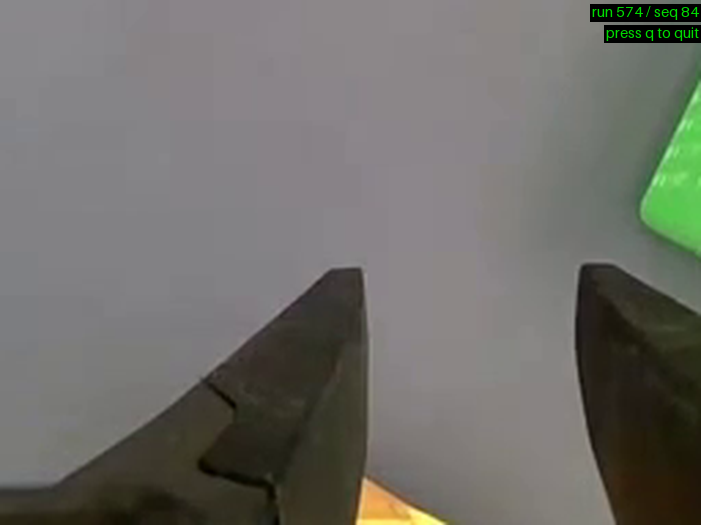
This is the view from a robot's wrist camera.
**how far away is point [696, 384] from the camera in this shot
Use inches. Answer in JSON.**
{"estimate_in": 2.9}

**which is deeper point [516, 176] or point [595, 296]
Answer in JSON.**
{"estimate": "point [516, 176]"}

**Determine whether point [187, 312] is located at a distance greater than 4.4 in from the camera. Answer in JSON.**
{"estimate": true}

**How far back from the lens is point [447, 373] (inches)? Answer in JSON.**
{"estimate_in": 7.9}

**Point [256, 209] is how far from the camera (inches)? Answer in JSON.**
{"estimate_in": 7.4}

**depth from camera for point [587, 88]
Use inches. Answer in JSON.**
{"estimate_in": 7.9}

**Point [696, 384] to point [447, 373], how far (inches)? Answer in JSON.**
{"estimate_in": 5.0}

